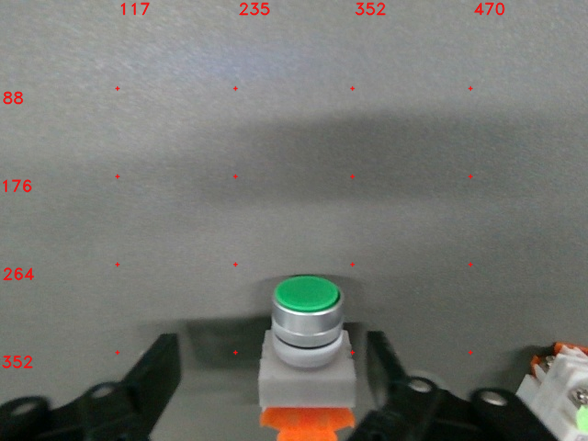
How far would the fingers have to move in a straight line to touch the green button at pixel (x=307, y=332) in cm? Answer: 4.4 cm
